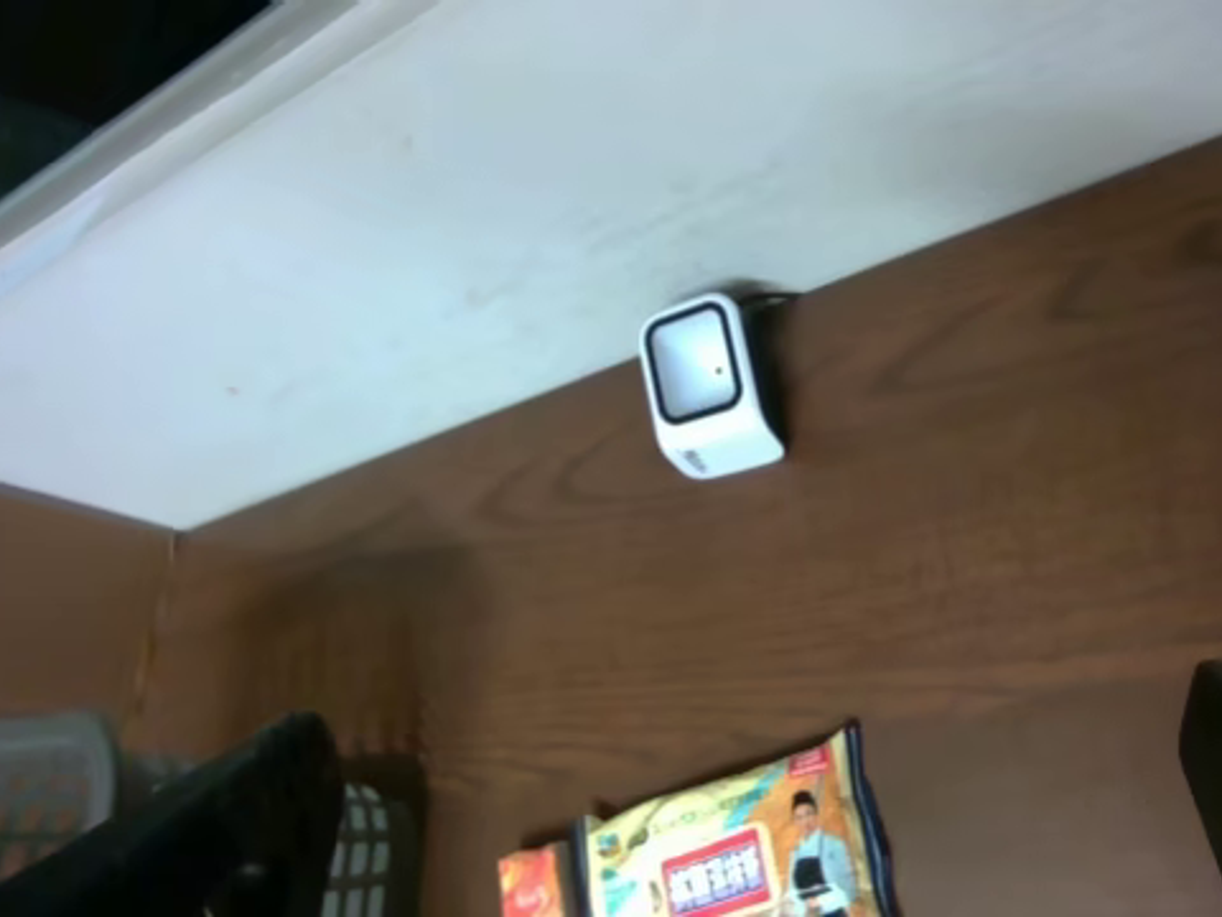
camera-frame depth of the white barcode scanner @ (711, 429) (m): 0.62
